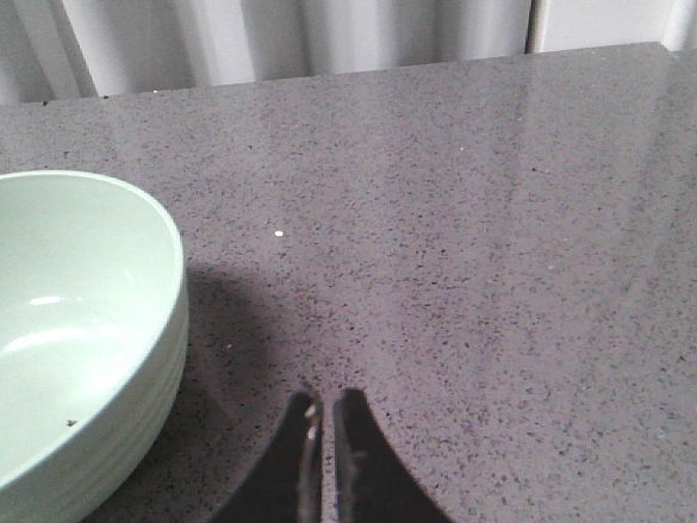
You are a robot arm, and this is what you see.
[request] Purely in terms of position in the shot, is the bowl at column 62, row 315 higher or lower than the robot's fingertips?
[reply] higher
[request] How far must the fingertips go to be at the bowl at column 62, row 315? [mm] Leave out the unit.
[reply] 258
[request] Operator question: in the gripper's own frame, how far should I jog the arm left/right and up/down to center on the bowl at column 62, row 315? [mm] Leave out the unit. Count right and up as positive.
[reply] -143, -67
